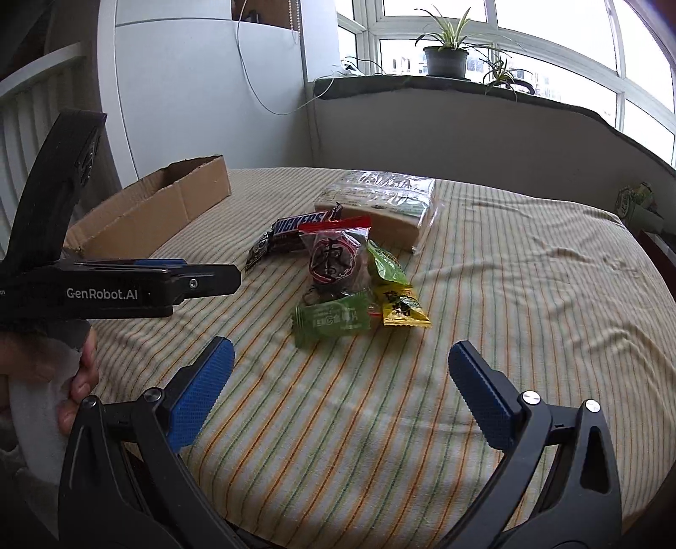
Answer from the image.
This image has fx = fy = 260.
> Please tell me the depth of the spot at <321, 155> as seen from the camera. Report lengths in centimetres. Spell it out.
eighty-four centimetres
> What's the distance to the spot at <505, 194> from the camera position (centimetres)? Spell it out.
thirty-one centimetres
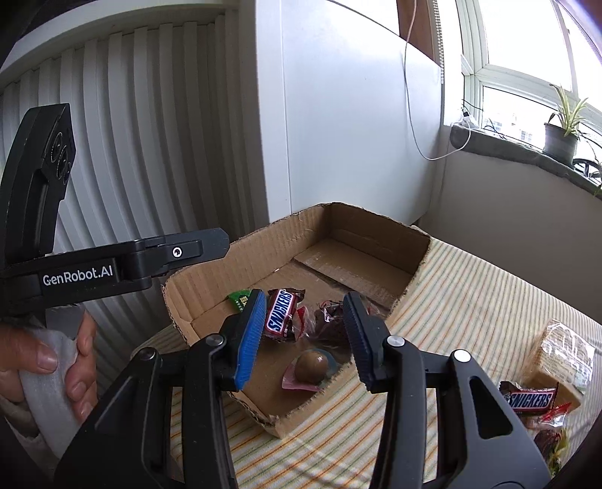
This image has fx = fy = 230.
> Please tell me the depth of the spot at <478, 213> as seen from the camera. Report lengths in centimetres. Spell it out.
fifty-eight centimetres
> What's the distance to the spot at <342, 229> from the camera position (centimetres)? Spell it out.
thirty-four centimetres
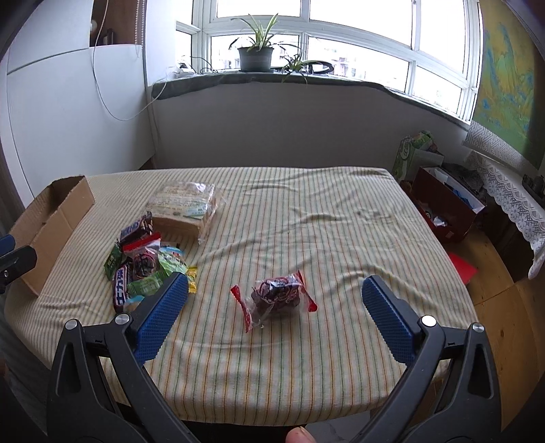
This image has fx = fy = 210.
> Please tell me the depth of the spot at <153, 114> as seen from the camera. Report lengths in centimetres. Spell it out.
seventy centimetres
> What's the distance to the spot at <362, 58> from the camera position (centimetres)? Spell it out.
one hundred ten centimetres
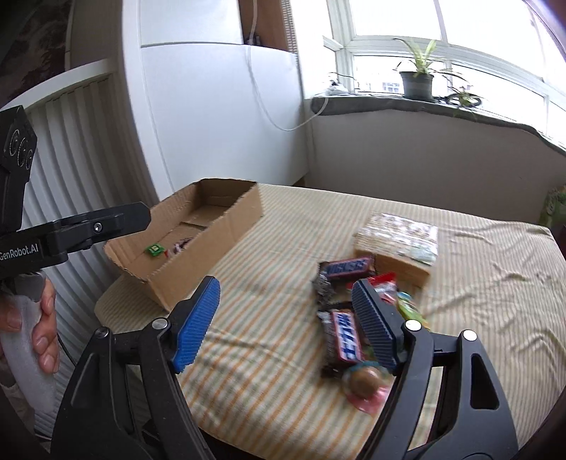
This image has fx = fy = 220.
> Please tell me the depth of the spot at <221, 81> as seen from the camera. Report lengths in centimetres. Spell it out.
forty-three centimetres
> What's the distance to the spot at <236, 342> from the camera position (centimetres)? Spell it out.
nineteen centimetres
